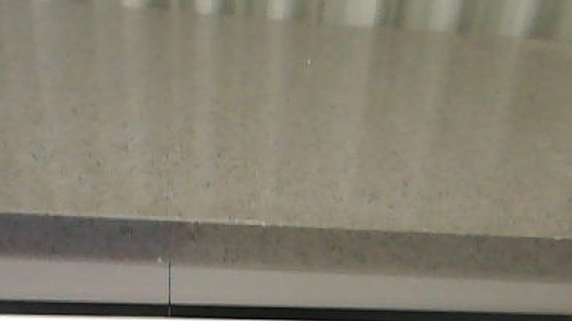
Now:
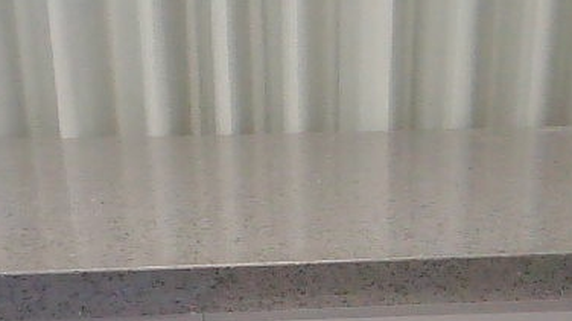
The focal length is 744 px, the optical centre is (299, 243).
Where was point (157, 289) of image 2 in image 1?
[126, 237]
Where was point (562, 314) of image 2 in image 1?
[504, 285]
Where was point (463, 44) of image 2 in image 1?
out of view
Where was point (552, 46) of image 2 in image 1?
out of view
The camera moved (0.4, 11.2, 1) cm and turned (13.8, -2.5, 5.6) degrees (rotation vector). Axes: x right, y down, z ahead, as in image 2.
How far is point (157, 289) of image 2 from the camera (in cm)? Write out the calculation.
Same point in image 1: (126, 237)
Lens distortion: small
Without the rotation = (126, 237) rotated by (-13.8, 2.5, -5.6) degrees = (164, 434)
Disparity in y = 434 - 289 = 145 px
Pixels from centre = 434 - 243 = 191 px
Depth = (focal length · move down - pixels from centre · move ahead) / disparity = (744 · 11.2 - 191 · 1) / 145 = (8332.8 - 191) / 145 = 8141.8 / 145 = 56.2 cm
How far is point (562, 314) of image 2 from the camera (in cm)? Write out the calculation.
Same point in image 1: (504, 285)
Lens distortion: small
Without the rotation = (504, 285) rotated by (-13.8, 2.5, -5.6) degrees = (561, 449)
Disparity in y = 449 - 314 = 135 px
Pixels from centre = 449 - 243 = 206 px
Depth = (focal length · move down - pixels from centre · move ahead) / disparity = (744 · 11.2 - 206 · 1) / 135 = (8332.8 - 206) / 135 = 8126.8 / 135 = 60.2 cm
